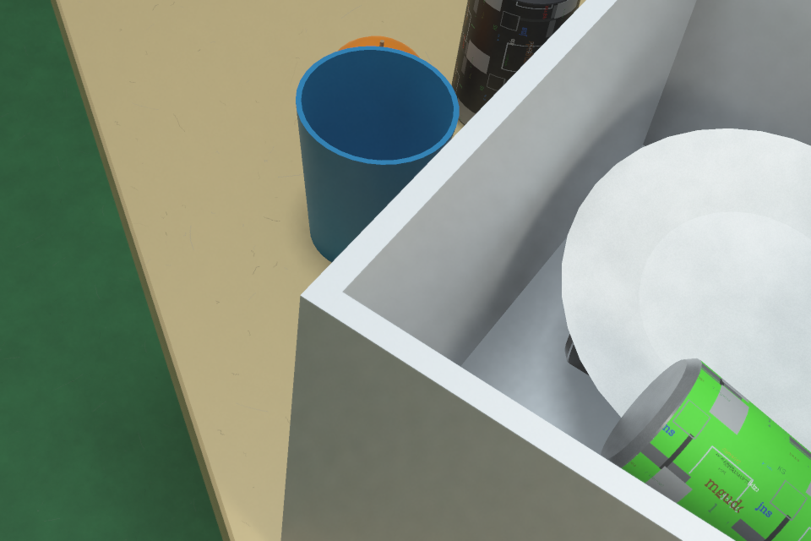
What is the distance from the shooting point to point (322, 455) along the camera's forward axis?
1.824 feet

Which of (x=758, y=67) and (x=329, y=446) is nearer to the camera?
(x=329, y=446)

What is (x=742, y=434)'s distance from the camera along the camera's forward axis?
555 mm

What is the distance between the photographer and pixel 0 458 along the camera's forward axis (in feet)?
5.594

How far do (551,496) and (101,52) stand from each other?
1.672 ft

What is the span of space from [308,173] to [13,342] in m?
1.209

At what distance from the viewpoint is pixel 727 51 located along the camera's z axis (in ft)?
2.515

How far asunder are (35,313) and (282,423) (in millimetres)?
1233

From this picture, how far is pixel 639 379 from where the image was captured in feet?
2.107

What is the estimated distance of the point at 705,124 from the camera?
2.663ft

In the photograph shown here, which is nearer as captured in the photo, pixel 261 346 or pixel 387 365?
pixel 387 365

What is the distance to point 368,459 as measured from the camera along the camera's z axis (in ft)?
1.751

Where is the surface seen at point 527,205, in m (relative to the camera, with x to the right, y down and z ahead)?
(0.062, -0.033, 0.666)

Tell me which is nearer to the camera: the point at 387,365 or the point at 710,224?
the point at 387,365

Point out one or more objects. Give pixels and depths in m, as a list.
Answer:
- cup (367,124): 0.764 m

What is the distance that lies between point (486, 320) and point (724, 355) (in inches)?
5.29

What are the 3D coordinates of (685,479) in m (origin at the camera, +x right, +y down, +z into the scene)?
(0.118, 0.088, 0.552)

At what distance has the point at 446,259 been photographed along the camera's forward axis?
1.926 ft
